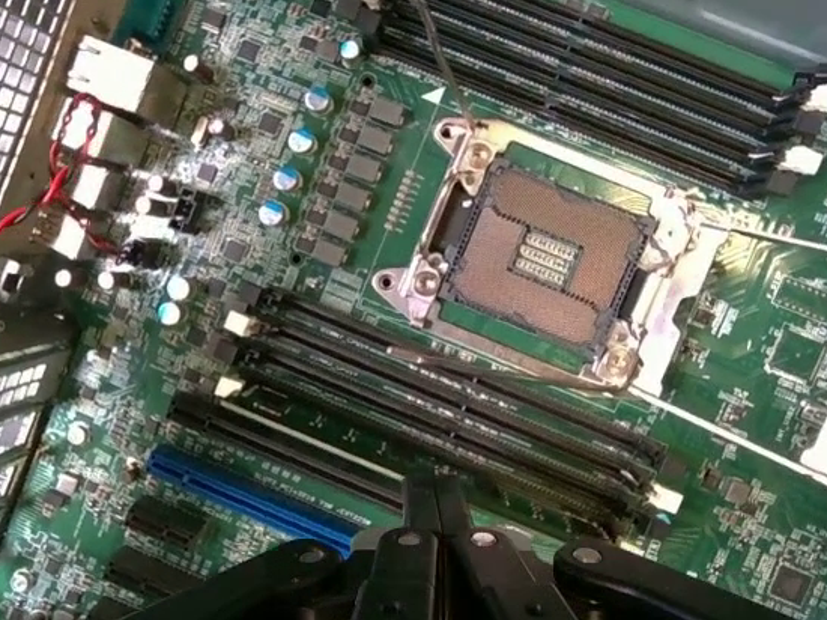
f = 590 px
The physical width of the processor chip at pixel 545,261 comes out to 58 mm.
